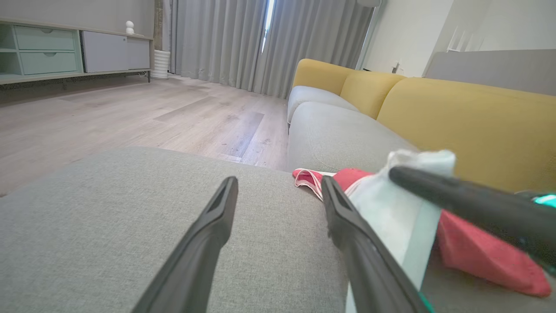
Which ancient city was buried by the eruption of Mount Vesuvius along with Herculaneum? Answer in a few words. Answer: The city of Pompeii
Tell me how far into the scene the low sideboard @ (65, 52) sits, measured from the camera. Reply in plain English. Answer: Approximately 1450 millimetres.
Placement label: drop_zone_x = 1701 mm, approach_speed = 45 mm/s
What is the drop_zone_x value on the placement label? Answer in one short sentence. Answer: The drop_zone_x value is 1701 mm.
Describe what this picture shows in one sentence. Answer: A gripper's dark fingers reach over a grey and yellow sofa with red and white items on it, in a living room with a low cabinet and grey curtains.
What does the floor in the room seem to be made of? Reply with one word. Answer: Wood
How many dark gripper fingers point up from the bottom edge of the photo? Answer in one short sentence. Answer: There are two dark gripper fingers.
